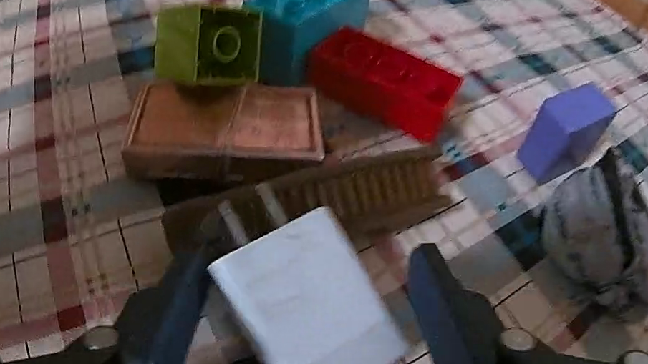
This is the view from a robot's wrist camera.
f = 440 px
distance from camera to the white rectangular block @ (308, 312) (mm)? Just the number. 105
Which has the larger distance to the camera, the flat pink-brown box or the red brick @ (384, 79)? red brick
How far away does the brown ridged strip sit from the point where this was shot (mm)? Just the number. 139
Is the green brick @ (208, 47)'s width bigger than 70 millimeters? no
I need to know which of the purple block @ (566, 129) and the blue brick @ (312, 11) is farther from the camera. blue brick
